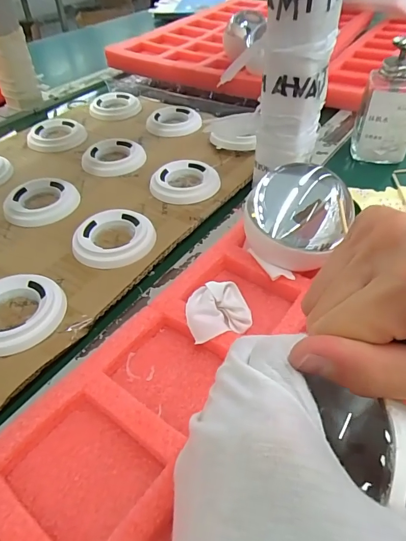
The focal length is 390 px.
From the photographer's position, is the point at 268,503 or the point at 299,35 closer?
the point at 268,503

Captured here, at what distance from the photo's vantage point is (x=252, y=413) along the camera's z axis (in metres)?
0.13

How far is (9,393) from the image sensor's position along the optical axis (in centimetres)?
24.6

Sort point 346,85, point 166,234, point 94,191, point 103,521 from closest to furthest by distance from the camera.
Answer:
point 103,521, point 166,234, point 94,191, point 346,85

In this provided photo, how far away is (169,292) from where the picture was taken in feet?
0.88

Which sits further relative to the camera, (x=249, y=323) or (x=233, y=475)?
(x=249, y=323)

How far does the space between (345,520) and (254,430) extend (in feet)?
0.11

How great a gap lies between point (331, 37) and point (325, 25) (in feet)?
0.05

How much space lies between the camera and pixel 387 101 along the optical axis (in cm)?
40.1

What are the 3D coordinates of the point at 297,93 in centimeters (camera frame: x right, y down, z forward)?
(8.0, -14.9, 32.7)

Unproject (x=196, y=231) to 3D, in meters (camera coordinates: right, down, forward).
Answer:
(-0.006, -0.037, 0.365)

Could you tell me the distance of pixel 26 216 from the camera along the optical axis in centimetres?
36.6

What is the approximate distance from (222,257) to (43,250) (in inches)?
6.44

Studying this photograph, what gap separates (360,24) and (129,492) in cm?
90.9

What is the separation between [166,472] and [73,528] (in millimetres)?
49

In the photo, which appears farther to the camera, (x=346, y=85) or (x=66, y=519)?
(x=346, y=85)

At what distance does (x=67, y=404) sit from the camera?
0.702 feet

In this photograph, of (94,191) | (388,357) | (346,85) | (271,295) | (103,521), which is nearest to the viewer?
(388,357)

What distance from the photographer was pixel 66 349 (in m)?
0.27

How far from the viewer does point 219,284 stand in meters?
0.26

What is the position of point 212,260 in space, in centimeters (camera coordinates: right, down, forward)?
(0.7, -0.8, 29.0)

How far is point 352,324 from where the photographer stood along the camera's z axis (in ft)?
0.47

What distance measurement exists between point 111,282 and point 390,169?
0.34 metres
